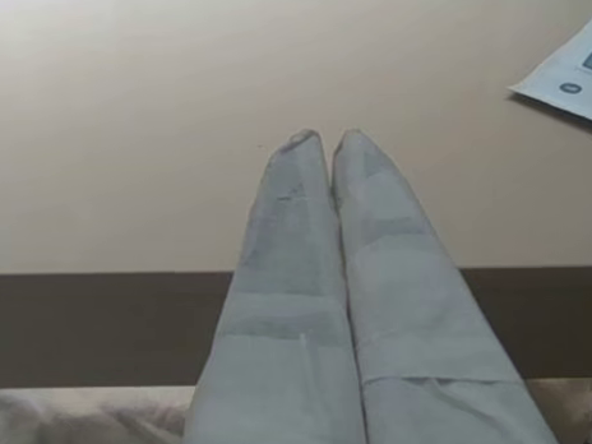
The spot at (59,119): less than 80 centimeters from camera? (yes/no) Answer: Yes
closer one? the spot at (476,135) / the spot at (96,397)
Use a full sentence. Answer: Between the spot at (476,135) and the spot at (96,397), the one more in the foreground is the spot at (476,135).
At what distance from the camera does the spot at (473,73) appear in cm? Use a full sentence. Answer: The camera sees the spot at (473,73) at a depth of 50.8 centimeters.
what is distance of the spot at (495,128) to the camera
(in cm) Use a full sentence. Answer: The picture puts the spot at (495,128) at a depth of 46.7 centimeters.
Find the depth of the spot at (147,31). (in cm) Use a full sentence. Answer: From the viewpoint of this photo, the spot at (147,31) is 53.3 centimeters away.
